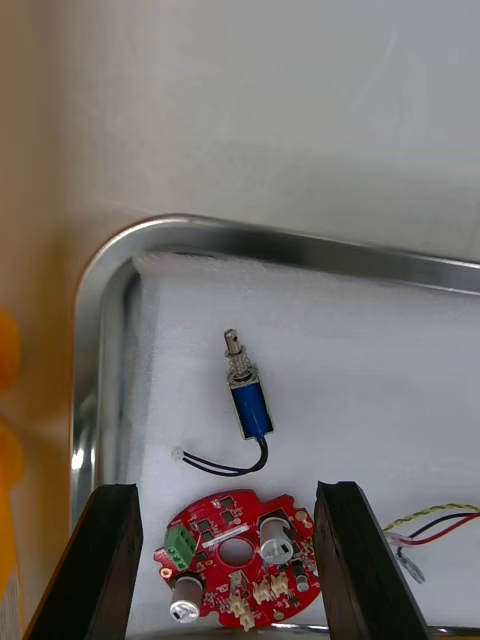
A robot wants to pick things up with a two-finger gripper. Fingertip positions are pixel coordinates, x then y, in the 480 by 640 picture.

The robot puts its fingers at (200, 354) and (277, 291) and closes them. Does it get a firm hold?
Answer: No

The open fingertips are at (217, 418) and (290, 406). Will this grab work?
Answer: Yes

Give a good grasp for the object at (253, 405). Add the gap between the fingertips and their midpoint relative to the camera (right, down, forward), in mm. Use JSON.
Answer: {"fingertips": [[212, 412], [292, 399]], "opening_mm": 38, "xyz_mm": [10, 45, 185]}

